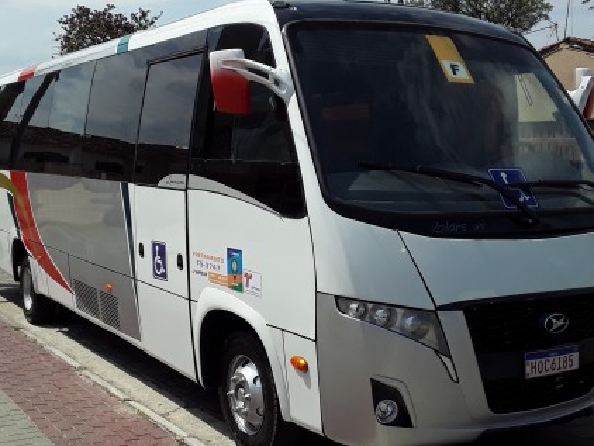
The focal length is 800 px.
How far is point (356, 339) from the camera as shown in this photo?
4087 mm

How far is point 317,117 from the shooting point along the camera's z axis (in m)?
4.43

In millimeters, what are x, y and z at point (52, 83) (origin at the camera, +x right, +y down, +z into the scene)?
(-2671, -1524, 8687)

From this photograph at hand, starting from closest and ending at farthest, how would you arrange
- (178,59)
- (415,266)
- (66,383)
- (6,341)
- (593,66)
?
(415,266), (178,59), (66,383), (6,341), (593,66)

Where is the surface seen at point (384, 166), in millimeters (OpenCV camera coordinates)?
(478, -306, 4391)

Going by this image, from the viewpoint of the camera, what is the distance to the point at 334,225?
13.7 feet

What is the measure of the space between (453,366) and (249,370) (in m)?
1.46

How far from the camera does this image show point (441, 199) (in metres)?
4.31

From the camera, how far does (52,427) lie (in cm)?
574

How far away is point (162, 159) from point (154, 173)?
18 cm

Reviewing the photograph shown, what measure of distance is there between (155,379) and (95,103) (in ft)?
8.55

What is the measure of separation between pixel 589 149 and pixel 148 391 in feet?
13.2

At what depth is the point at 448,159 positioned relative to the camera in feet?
14.9

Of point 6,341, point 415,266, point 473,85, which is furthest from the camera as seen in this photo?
point 6,341

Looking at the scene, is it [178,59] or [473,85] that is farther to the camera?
[178,59]

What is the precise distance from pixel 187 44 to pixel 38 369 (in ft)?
11.6

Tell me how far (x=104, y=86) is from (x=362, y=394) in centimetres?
430

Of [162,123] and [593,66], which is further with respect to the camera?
[593,66]

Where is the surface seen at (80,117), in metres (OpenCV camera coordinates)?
(-2.09, -1.02, 7.68)

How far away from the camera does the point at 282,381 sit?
181 inches

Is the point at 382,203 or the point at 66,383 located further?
the point at 66,383

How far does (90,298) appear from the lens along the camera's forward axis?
7601mm

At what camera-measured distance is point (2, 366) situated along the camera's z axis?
7.48 m
